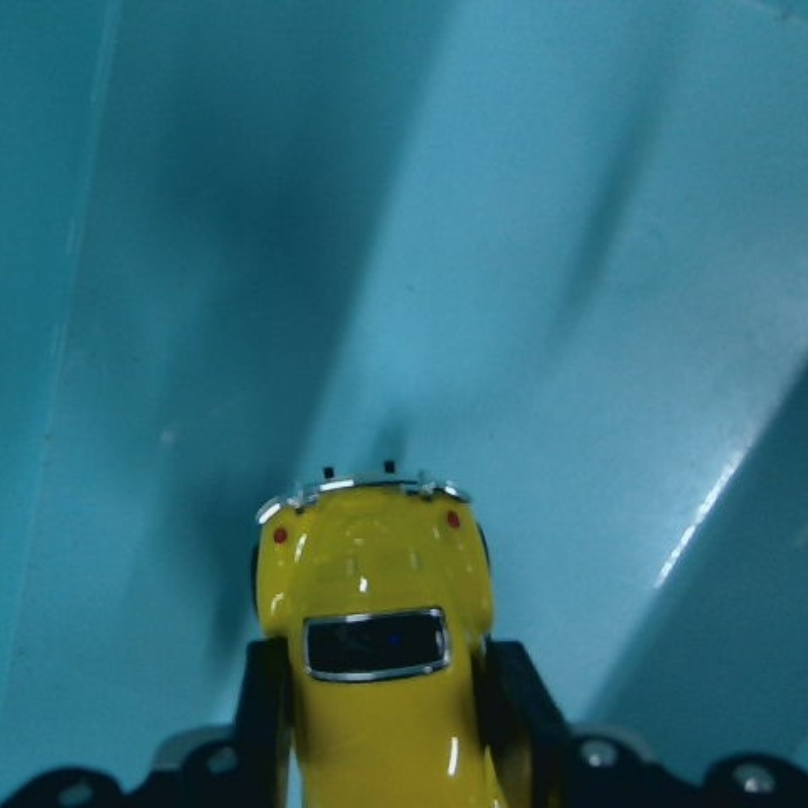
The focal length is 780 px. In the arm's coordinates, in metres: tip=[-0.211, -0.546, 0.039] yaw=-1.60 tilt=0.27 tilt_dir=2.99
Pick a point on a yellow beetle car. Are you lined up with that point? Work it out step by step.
Yellow beetle car: pixel (371, 564)
Spot straight below the gripper: (385, 685)
Error right in the picture ≈ -0.003 m
Error up in the picture ≈ 0.036 m
Picture right, in the arm's axes = (cos(yaw), sin(yaw)) = (cos(-1.60), sin(-1.60)) = (-0.029, -1.000)
Picture up, in the arm's axes = (-sin(yaw), cos(yaw)) = (1.000, -0.029)
Move = error right × picture right + error up × picture up = -0.003 × (-0.029, -1.000) + 0.036 × (1.000, -0.029) = (0.036, 0.002) m
Target = tip + move = (-0.211, -0.546) + (0.036, 0.002) = (-0.175, -0.544) m
Length of the move = √(0.036² + 0.002²) = 0.036 m
Lined up (within 0.02 m)? 0.036 ≥ 0.02, so no
